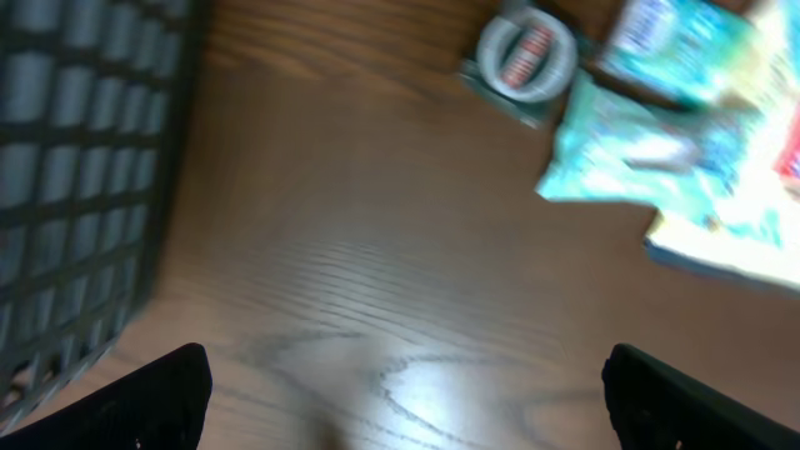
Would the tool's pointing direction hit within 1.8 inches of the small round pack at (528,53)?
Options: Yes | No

No

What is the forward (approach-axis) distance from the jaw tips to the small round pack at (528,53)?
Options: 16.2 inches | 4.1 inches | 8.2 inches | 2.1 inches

8.2 inches

